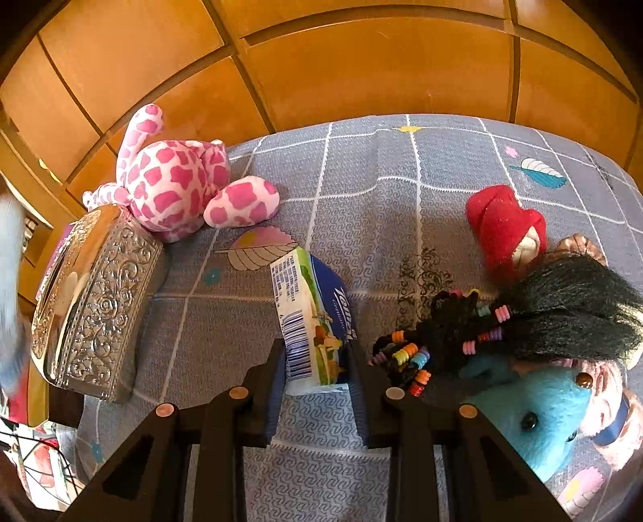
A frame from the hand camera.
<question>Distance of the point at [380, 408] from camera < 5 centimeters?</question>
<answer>No.</answer>
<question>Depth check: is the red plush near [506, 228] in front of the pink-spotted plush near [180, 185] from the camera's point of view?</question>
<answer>Yes.</answer>
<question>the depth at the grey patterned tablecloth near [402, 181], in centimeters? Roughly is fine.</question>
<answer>20</answer>
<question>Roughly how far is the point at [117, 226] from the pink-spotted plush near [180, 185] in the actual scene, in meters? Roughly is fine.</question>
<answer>0.07</answer>
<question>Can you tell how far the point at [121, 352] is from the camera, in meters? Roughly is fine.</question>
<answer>0.16</answer>
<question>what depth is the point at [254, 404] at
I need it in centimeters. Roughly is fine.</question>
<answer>7</answer>
